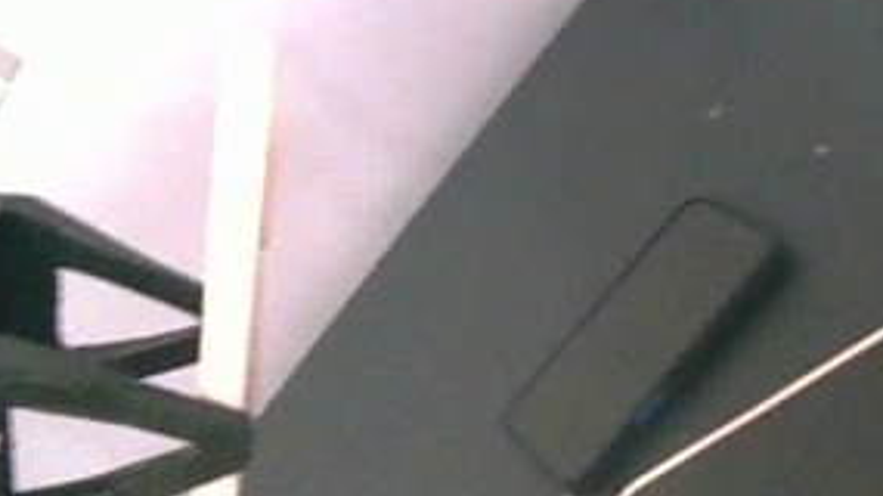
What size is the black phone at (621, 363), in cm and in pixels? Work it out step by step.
Real span ≈ 14.7 cm
Opposite edges: (537, 458), (751, 220)
Apparent span = √((751 - 537)² + (458 - 220)²) = 320 px
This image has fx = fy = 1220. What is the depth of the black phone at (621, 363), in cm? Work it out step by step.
Depth = focal length · real span / apparent span = 1220 · 14.7 / 320 = 56.0 cm
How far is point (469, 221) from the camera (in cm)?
72.9
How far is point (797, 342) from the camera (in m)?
0.518
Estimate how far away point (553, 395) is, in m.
0.580
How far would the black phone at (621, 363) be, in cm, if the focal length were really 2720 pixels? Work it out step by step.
Depth = focal length · real span / apparent span = 2720 · 14.7 / 320 = 125.0 cm
